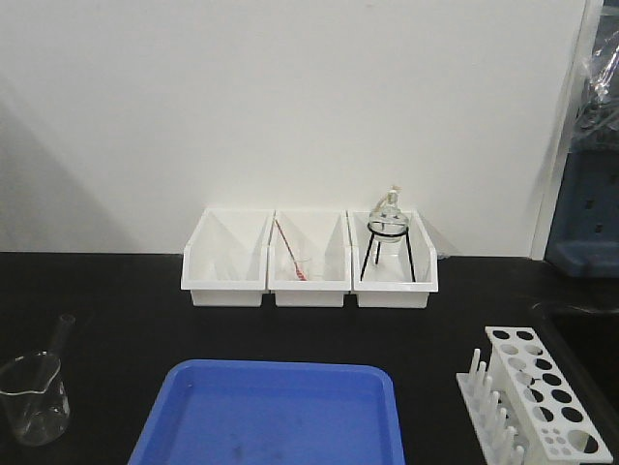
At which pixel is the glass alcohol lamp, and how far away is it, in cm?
(390, 227), 94.1 cm
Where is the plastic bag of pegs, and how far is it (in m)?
(596, 122), 0.875 m
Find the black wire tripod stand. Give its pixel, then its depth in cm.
(372, 232), 104.7 cm
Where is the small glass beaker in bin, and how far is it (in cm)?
(302, 262), 104.4 cm
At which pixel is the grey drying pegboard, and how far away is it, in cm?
(584, 239), 103.8 cm
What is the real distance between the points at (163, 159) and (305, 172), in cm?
30.2
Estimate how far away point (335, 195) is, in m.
1.041
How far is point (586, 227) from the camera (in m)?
1.032
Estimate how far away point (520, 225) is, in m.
1.072
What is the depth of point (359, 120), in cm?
97.0
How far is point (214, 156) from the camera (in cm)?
100.5
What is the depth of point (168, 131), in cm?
98.9
